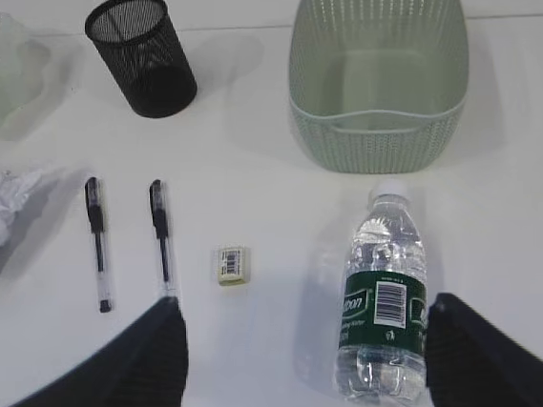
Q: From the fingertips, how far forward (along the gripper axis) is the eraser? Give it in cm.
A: 24.8 cm
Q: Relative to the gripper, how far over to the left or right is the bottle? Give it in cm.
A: 5.8 cm right
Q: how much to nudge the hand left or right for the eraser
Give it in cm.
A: 5.7 cm left
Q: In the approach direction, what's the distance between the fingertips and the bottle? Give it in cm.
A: 16.3 cm
